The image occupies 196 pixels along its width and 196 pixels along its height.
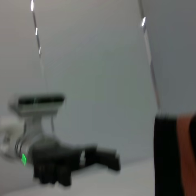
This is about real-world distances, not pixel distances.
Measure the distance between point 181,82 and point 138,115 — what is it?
0.664 feet

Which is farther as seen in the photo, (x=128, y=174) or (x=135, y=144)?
(x=135, y=144)

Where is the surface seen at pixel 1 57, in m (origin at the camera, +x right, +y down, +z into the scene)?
(-0.309, -0.131, 0.801)

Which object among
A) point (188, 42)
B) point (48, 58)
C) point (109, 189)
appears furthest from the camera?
point (48, 58)

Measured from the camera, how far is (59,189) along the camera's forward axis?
724 mm

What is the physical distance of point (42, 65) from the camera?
0.835 meters

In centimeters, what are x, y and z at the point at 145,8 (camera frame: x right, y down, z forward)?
(17.9, -34.0, 94.3)

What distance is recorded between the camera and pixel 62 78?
2.793 feet

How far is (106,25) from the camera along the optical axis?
0.911 metres

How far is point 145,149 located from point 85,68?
37.6 centimetres

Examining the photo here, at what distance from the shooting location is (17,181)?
2.573 feet

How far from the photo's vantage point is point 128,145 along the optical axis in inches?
35.79

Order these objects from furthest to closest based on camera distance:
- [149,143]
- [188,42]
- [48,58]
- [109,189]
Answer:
[149,143], [48,58], [188,42], [109,189]

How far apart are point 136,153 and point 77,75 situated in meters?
0.360

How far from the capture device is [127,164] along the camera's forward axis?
0.855 metres

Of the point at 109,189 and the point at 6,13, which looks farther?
the point at 6,13

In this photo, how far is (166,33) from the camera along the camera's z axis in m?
0.848

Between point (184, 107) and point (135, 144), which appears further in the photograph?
point (135, 144)

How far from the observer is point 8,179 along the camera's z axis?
778 millimetres

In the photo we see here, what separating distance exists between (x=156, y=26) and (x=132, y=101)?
285 millimetres

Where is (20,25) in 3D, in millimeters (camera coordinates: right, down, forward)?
(-256, -240, 825)

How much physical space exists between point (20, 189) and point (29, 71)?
378 millimetres

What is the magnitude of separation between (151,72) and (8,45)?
1.705ft
